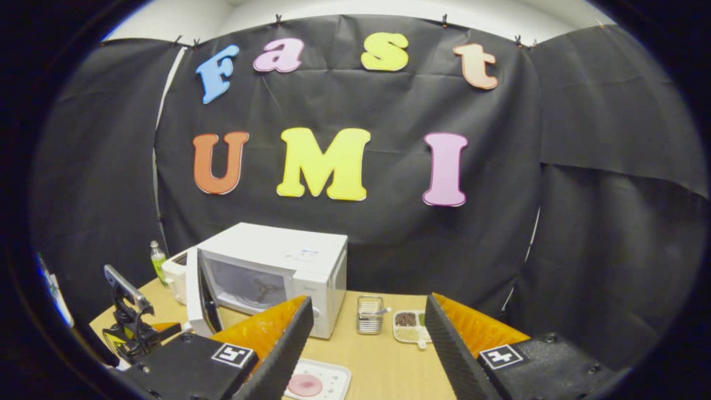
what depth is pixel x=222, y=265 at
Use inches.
22.5

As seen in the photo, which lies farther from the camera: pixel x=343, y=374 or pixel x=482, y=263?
pixel x=482, y=263

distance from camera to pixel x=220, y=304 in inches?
23.2

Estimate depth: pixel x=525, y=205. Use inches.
30.2

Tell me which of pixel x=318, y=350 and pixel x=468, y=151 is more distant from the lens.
pixel x=468, y=151

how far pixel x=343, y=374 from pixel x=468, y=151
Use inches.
36.1

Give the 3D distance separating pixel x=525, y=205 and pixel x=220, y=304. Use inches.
49.1

